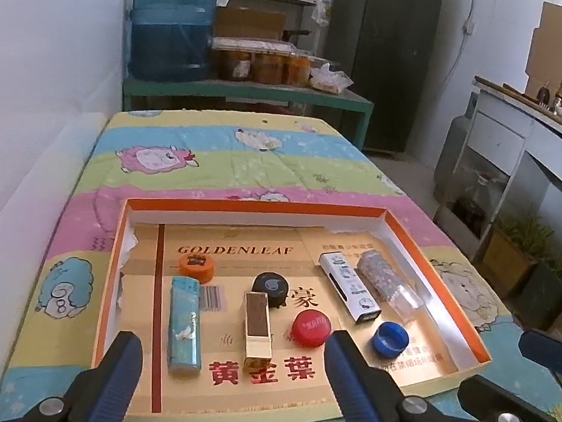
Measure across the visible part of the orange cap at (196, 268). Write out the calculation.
True size ≈ 2.9 cm
Edge pixels: (178, 268), (213, 268)
Size in the image = 213 - 178 = 35 px
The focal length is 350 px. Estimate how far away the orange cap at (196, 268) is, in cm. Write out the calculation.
Distance = focal length * true size / size in the image = 350 * 2.9 / 35 = 29.0 cm
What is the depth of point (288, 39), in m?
1.88
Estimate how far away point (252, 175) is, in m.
0.48
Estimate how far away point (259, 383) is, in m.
0.23
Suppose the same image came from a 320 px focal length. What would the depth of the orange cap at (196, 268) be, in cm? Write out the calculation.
Distance = focal length * true size / size in the image = 320 * 2.9 / 35 = 26.5 cm
